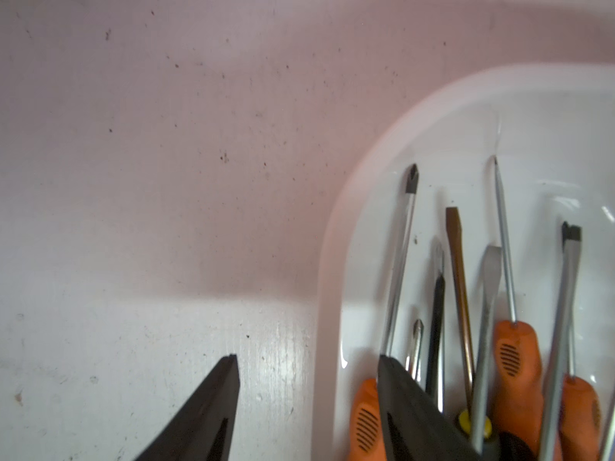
What vertical jog, in the gripper frame, puts the fingertips in line with the orange screwdriver at pixel column 518, row 399? (Unit: cm)

Estimate: 3.3 cm down.

Tell me the along-axis distance from the gripper's tips to the orange screwdriver at pixel column 518, row 399. (Unit: cm)

1.1 cm forward.

How far left or right of the fingertips is the orange screwdriver at pixel column 518, row 399? (Unit: cm)

That's 9.9 cm right.

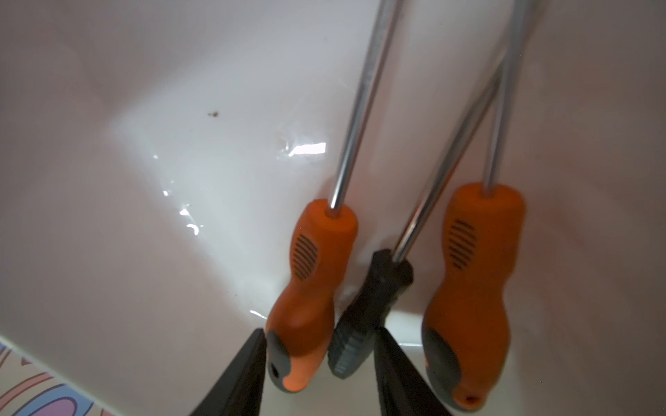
What vertical jog, in the gripper frame, puts the fingertips in line with the screwdriver at pixel column 301, row 318? (Unit: cm)

Estimate: 1.2 cm up.

How far left or right of the fingertips is the screwdriver at pixel column 301, row 318? (Unit: cm)

That's 1.0 cm left.

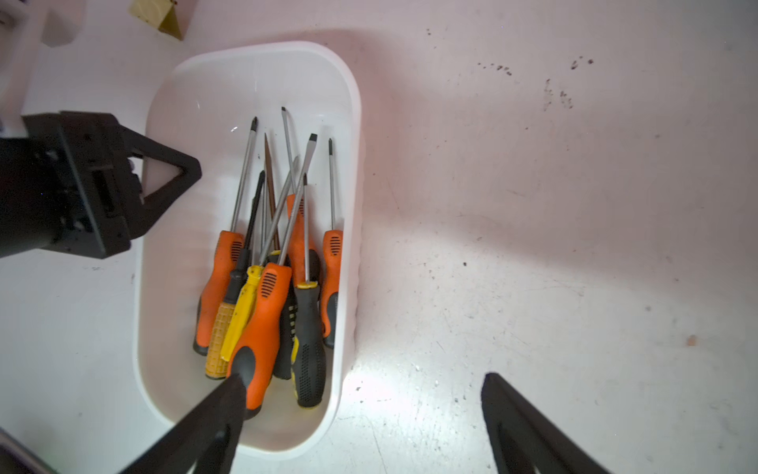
How far left or right of the fingertips is the orange screwdriver at pixel column 230, row 239? (Unit: cm)

That's 12.3 cm left.

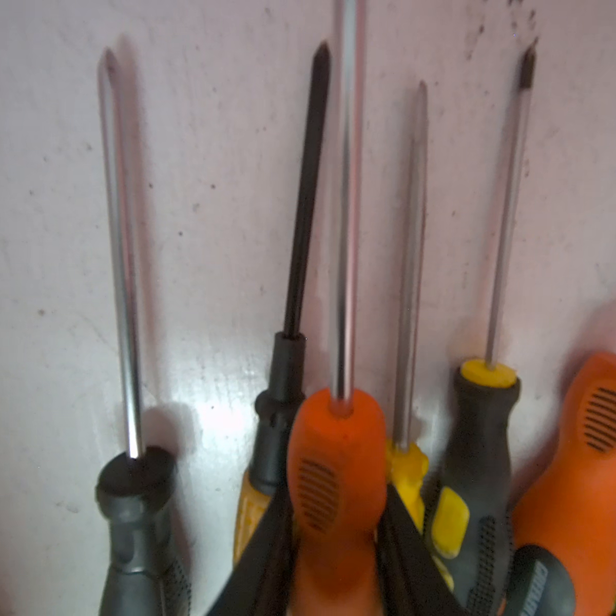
How far left or right of the fingertips is the screwdriver at pixel column 147, row 586? (Unit: cm)

That's 5.9 cm left.

